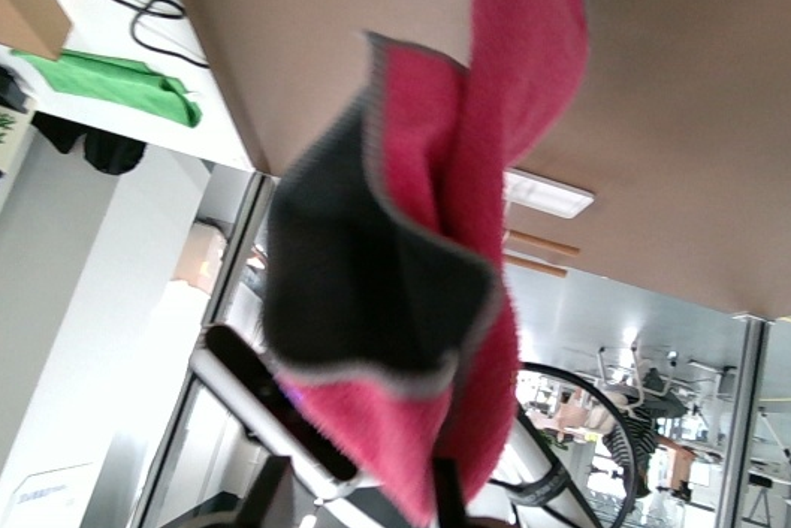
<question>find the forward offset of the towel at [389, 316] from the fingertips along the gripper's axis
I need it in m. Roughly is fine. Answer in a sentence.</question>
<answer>Moving straight along its axis, the tool tip reaches the level of the towel at [389, 316] after 0.03 m.</answer>
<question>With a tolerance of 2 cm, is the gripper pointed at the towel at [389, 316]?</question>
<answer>no</answer>
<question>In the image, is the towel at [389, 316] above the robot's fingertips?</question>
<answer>Yes.</answer>
